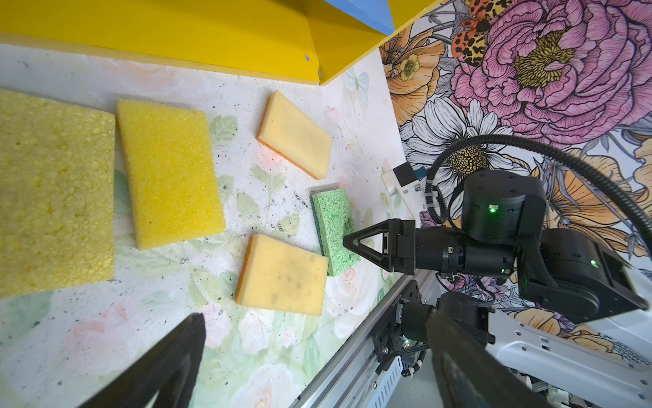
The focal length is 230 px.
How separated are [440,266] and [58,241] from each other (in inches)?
14.37

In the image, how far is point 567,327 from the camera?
54.0 centimetres

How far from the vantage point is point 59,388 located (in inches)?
5.97

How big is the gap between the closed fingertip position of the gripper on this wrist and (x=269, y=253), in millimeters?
171

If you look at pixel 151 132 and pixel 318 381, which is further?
pixel 318 381

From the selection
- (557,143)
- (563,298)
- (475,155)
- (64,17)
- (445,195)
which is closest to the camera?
(64,17)

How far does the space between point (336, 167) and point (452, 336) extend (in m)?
0.335

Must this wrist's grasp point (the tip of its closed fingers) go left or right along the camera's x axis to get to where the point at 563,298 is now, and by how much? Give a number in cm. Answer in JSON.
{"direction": "right", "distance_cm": 24.3}

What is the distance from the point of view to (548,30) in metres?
0.475

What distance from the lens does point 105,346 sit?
0.169 meters

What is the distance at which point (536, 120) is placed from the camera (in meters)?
0.512

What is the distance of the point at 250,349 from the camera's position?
9.63 inches

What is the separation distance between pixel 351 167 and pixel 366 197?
64 millimetres

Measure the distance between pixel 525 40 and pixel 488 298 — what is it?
598 mm

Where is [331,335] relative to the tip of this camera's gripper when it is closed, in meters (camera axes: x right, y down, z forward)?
(0.021, 0.136, 0.237)

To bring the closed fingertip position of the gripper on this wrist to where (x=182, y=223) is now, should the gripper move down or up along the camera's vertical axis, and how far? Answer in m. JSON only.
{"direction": "up", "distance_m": 0.029}

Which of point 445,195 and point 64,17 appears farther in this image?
point 445,195

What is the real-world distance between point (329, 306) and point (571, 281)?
0.269 metres

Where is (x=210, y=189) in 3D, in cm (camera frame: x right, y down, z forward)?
(-10.4, -0.7, 22.3)

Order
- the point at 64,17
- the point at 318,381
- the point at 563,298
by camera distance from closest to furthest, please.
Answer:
1. the point at 64,17
2. the point at 563,298
3. the point at 318,381

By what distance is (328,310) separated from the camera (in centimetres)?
33.4

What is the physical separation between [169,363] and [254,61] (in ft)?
1.021

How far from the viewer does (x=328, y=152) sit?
35.9 centimetres

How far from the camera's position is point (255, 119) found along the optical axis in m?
0.298

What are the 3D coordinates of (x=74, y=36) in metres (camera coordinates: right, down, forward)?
(-0.188, -0.115, 0.177)

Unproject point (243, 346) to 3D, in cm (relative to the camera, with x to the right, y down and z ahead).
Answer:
(-7.8, 14.7, 24.0)

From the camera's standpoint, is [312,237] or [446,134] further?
[446,134]
